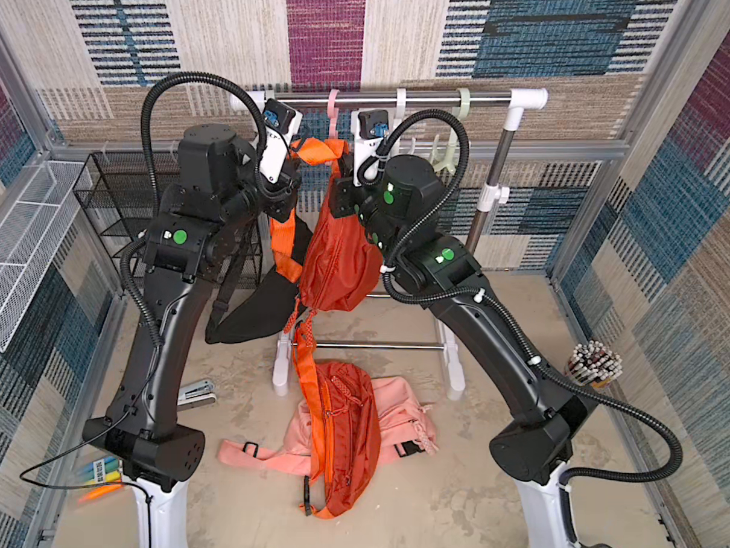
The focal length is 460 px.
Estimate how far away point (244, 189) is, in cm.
56.6
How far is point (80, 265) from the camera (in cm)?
109.0
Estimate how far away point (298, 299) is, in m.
0.901
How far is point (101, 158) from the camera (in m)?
0.940
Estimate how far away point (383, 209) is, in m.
0.550
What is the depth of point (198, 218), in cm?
51.2
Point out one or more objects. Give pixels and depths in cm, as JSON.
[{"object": "white wire basket", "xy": [53, 199], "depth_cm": 90.7}]
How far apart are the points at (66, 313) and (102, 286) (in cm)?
18.9
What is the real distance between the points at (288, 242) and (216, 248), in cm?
27.0
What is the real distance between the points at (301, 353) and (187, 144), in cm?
58.5
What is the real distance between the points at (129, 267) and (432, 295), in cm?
34.3
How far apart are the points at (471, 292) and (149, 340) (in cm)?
35.6
